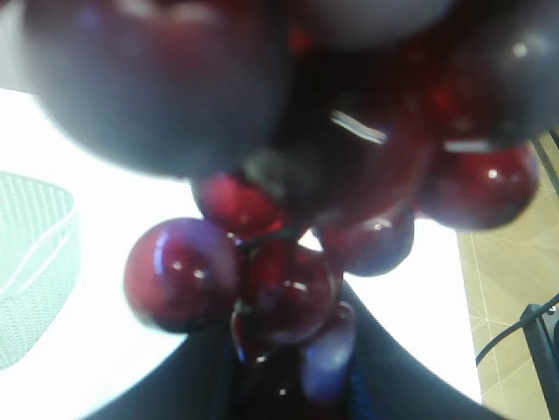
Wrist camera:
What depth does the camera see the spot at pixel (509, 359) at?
1.262 meters.
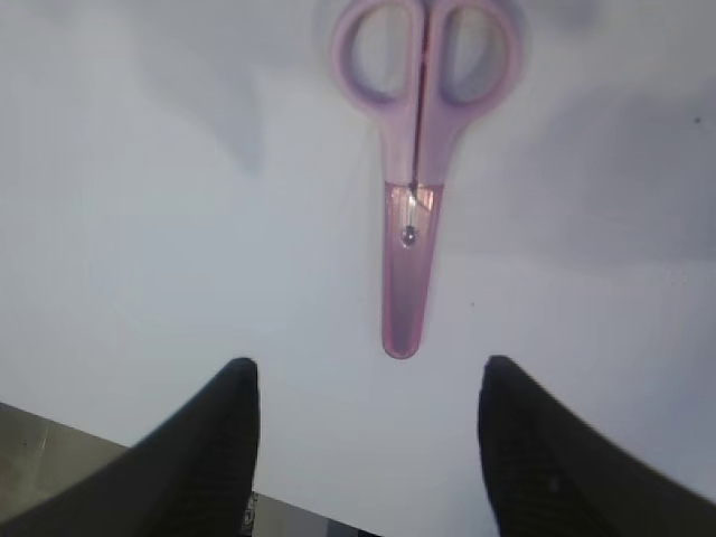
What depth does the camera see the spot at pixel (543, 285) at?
0.191 meters.
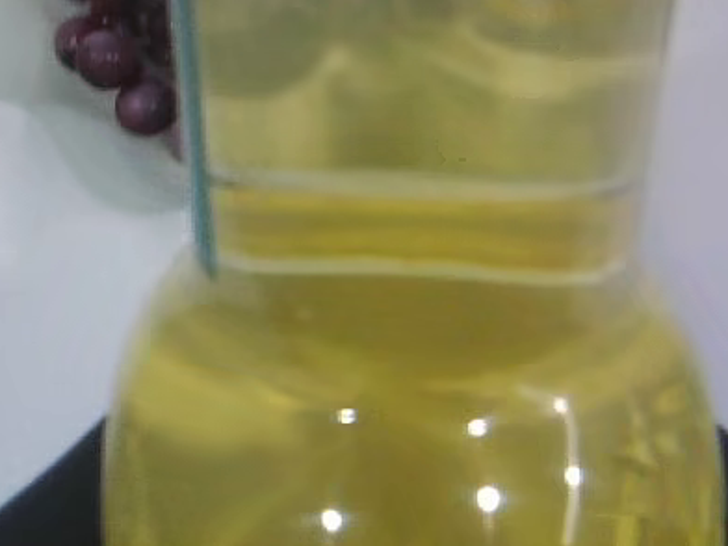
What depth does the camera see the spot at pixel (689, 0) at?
0.361 meters.
